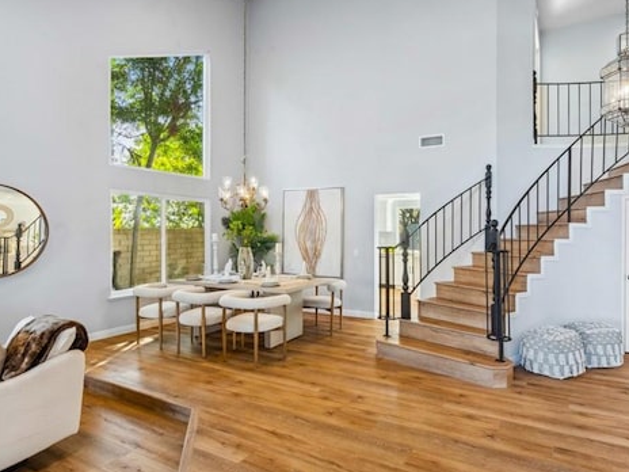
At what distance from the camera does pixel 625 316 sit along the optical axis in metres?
4.65

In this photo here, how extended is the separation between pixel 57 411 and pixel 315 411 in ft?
6.03

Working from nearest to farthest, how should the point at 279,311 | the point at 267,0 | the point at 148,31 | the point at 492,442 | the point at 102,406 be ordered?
1. the point at 492,442
2. the point at 102,406
3. the point at 279,311
4. the point at 148,31
5. the point at 267,0

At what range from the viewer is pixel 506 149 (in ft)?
18.8

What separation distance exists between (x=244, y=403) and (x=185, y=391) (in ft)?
2.22

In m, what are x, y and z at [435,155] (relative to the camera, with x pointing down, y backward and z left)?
(-1.26, -6.28, -1.90)

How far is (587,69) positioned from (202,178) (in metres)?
7.00

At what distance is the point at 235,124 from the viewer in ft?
26.2

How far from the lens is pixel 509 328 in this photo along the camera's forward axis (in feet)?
14.0

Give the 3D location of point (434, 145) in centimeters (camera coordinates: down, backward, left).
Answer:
(-141, -628, -188)

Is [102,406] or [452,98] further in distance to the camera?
[452,98]

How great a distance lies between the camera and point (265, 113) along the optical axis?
803 centimetres

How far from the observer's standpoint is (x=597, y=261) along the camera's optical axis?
469cm

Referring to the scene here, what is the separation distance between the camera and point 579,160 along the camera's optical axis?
5631 mm

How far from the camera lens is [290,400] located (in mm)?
3700

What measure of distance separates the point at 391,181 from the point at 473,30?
253 cm

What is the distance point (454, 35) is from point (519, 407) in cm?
520

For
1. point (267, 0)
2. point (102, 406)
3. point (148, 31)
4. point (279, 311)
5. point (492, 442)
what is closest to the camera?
point (492, 442)

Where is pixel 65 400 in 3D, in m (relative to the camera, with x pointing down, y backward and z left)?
(1.17, -3.17, 1.75)

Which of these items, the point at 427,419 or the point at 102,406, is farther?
the point at 102,406

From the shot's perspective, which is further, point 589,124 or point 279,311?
point 589,124

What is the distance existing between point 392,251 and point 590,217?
2504 mm

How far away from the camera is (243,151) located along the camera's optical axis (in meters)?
8.12
